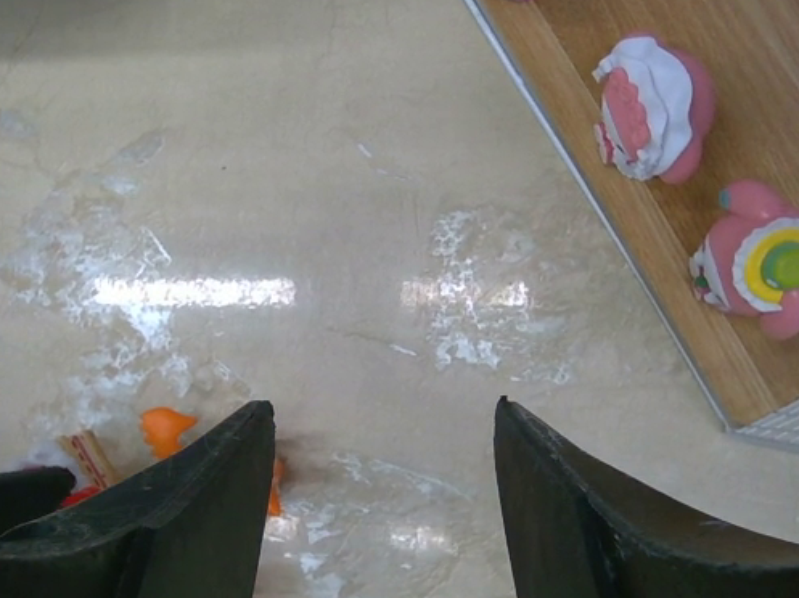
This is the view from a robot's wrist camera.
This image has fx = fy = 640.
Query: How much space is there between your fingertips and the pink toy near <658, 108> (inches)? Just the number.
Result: 6
